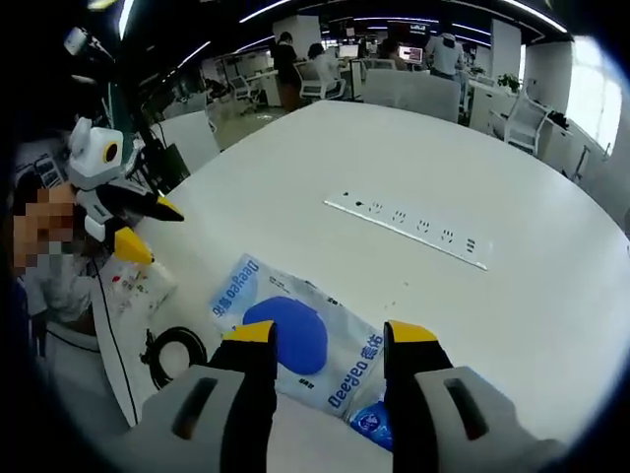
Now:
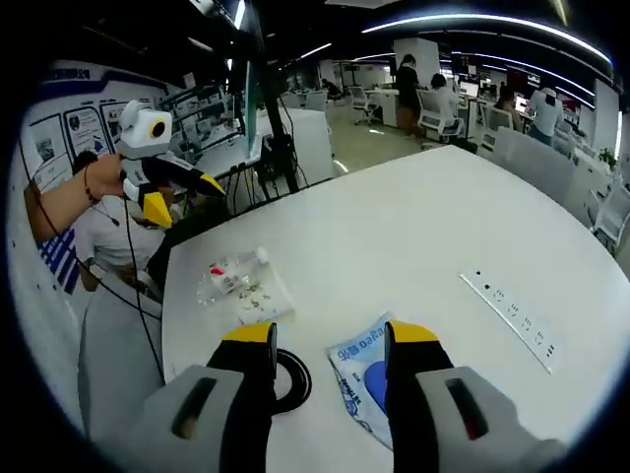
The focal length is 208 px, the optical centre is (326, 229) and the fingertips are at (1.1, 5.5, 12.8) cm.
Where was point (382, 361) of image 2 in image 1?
[254, 305]
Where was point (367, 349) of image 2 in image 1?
[238, 298]
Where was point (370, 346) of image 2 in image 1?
[239, 294]
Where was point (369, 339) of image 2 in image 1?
[235, 286]
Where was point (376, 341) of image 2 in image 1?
[243, 287]
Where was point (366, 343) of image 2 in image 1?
[234, 292]
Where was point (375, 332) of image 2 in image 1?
[237, 277]
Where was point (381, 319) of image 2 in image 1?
[240, 264]
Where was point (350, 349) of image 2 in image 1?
[222, 302]
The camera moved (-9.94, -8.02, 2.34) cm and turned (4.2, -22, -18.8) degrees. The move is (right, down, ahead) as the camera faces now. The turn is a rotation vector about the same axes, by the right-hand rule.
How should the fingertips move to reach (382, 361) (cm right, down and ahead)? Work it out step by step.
Match in image 1: (254, 305)
Lens distortion: too large to triangulate
Estimated depth ≈ 22.4 cm
Right of the camera ≈ 7.3 cm
Down from the camera ≈ 17.2 cm
Offset = (right, down, depth) - fingertips = (7.3, 17.2, 22.4) - (1.1, 5.5, 12.8) = (6.2, 11.7, 9.6) cm
Would closing now pinch that exact spot? no
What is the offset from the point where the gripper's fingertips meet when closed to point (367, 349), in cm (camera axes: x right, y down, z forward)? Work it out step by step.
Match in image 1: (238, 298)
Lens distortion: too large to triangulate
Estimated depth ≈ 24.0 cm
Right of the camera ≈ 5.5 cm
Down from the camera ≈ 16.0 cm
Offset = (right, down, depth) - fingertips = (5.5, 16.0, 24.0) - (1.1, 5.5, 12.8) = (4.4, 10.5, 11.2) cm
Would closing now pinch that exact spot? no
